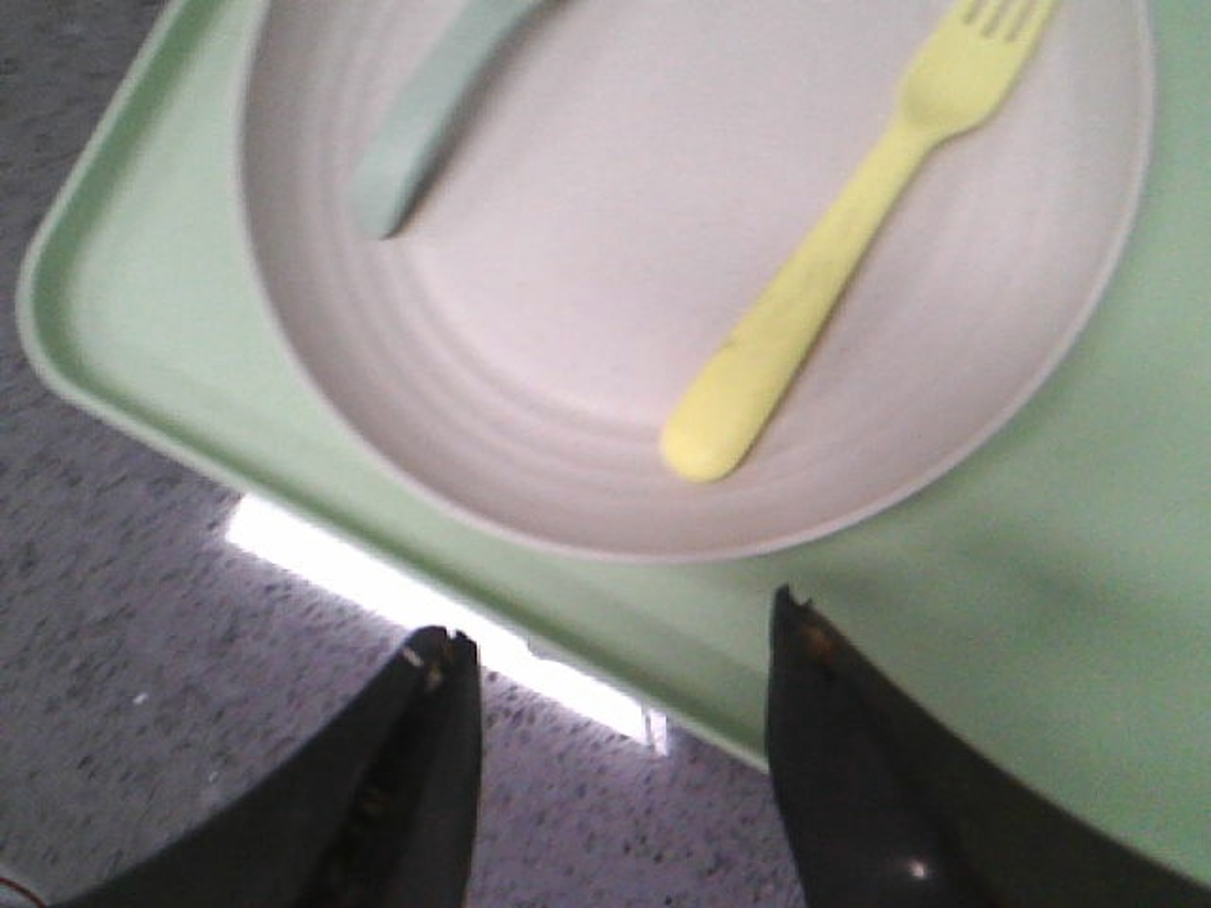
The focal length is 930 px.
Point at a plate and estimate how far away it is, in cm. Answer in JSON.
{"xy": [649, 152], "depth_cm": 26.0}
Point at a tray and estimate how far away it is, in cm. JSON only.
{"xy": [1032, 594], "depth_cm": 24.0}
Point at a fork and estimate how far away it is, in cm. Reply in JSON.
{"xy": [960, 76], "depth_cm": 24.8}
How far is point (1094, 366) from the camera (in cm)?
24.5
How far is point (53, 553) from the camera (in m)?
0.27
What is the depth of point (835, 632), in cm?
10.7
